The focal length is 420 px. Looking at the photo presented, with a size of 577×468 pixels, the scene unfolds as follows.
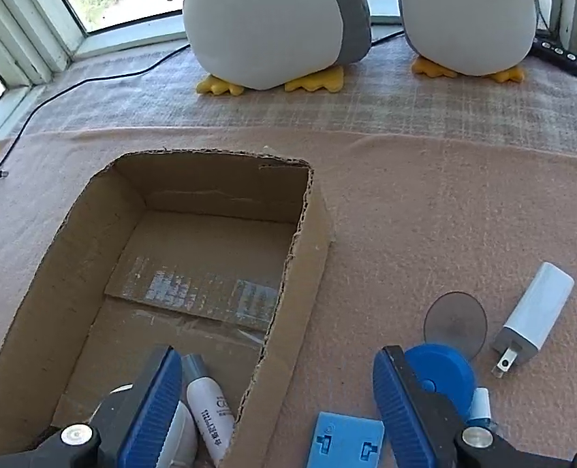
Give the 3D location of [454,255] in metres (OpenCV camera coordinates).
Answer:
(0.104, 0.013, 0.248)

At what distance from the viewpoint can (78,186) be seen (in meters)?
0.383

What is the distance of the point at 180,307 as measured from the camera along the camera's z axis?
269 millimetres

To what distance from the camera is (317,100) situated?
363 millimetres

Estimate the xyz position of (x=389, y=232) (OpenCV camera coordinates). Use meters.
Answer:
(0.066, -0.001, 0.269)

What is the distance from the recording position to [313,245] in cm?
22.8

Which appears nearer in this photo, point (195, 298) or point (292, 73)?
point (195, 298)

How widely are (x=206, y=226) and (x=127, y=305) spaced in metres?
0.082

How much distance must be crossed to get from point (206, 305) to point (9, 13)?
0.567m

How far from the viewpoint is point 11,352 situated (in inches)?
8.70

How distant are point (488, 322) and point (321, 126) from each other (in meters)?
0.205

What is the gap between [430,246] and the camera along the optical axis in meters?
0.256

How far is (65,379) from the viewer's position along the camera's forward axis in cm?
25.8

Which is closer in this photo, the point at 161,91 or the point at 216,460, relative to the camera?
the point at 216,460

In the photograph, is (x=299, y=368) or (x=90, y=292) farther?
(x=90, y=292)

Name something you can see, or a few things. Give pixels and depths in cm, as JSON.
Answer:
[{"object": "small white bottle", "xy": [209, 416], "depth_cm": 20.5}, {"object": "cardboard box", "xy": [305, 263], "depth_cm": 21.5}, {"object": "counter", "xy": [511, 195], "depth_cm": 26.0}]

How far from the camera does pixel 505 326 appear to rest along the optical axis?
0.609ft

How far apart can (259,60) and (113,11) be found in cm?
34.6
